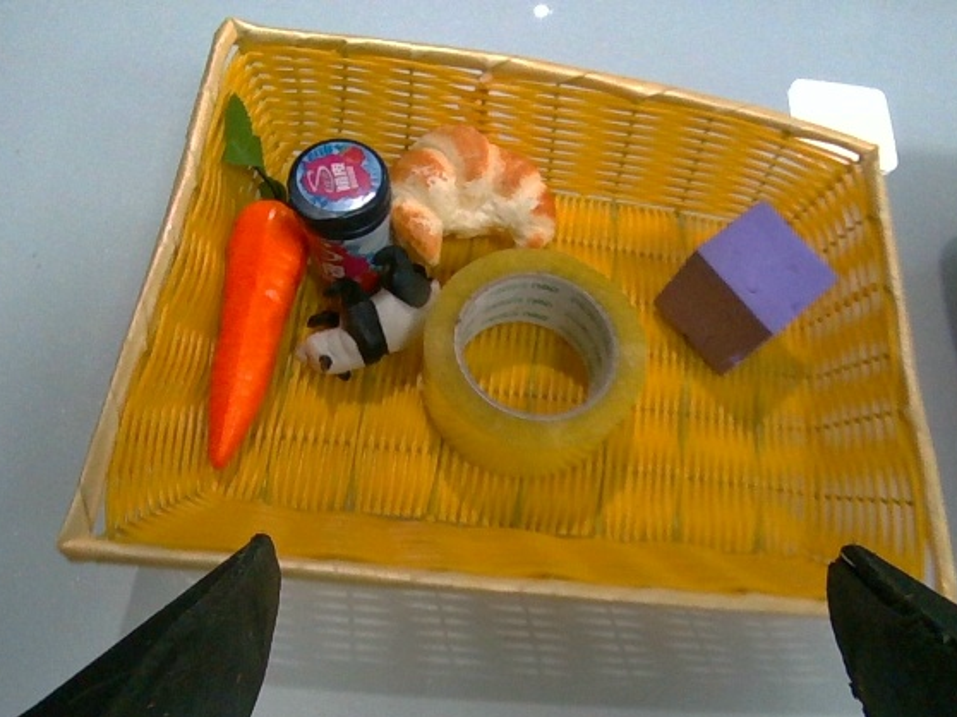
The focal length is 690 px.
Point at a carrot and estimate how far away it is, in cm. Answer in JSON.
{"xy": [258, 328], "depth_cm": 33.6}
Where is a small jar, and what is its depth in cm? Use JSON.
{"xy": [340, 191], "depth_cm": 30.7}
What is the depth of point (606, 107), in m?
0.384
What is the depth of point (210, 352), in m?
0.341
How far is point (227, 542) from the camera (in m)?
0.272
